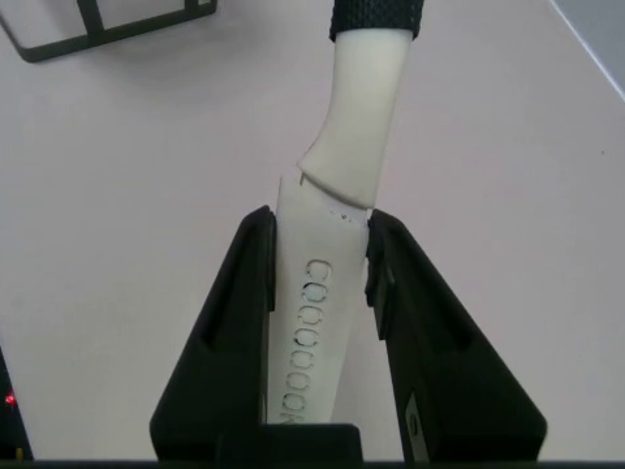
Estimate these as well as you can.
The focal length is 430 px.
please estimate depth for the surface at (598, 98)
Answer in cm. 41.6 centimeters
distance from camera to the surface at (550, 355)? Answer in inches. 12.2 inches
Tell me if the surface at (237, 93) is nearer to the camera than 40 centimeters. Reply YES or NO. YES
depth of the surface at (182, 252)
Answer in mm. 256 millimeters
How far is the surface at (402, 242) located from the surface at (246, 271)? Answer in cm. 4.1 centimeters
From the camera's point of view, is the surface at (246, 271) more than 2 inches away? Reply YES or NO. YES
